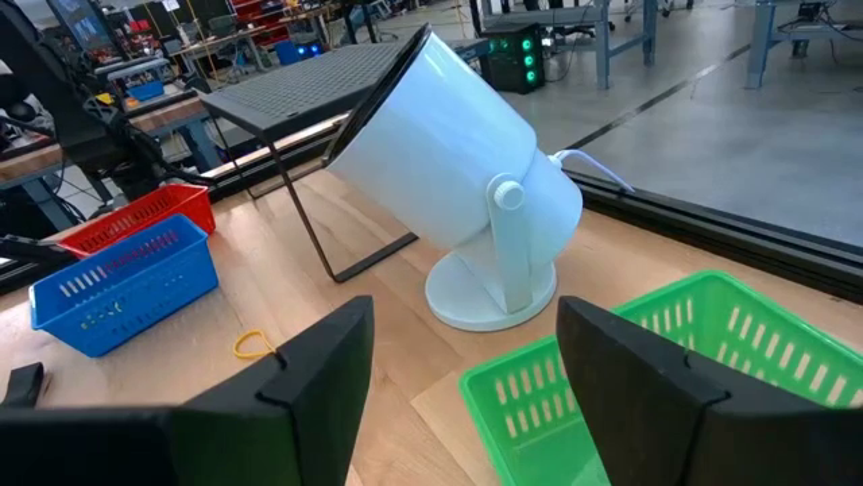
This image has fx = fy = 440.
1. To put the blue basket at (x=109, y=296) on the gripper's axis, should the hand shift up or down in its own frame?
Down
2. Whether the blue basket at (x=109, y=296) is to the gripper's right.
Nope
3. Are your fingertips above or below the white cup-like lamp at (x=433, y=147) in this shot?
Below
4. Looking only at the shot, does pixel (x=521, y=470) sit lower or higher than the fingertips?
Lower
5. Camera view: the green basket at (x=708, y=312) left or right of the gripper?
Right
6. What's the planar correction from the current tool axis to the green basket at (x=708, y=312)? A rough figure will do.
Right 0.14 metres, then down 0.06 metres
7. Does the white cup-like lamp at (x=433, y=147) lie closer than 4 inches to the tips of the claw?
Nope
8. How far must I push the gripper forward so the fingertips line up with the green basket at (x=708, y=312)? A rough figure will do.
0.11 metres
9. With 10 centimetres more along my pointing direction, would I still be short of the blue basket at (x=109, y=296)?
Yep
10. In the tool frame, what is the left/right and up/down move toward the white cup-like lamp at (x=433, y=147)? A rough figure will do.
Left 0.01 metres, then up 0.02 metres
